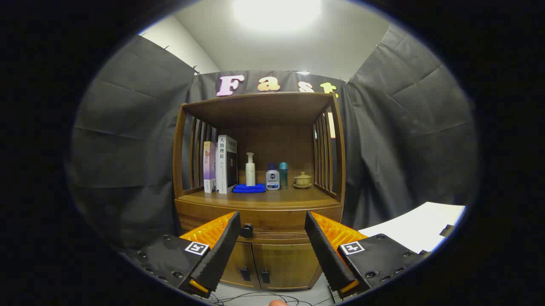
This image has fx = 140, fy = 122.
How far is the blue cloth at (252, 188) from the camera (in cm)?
59.1
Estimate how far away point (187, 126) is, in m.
0.981
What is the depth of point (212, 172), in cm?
55.2
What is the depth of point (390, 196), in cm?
71.6
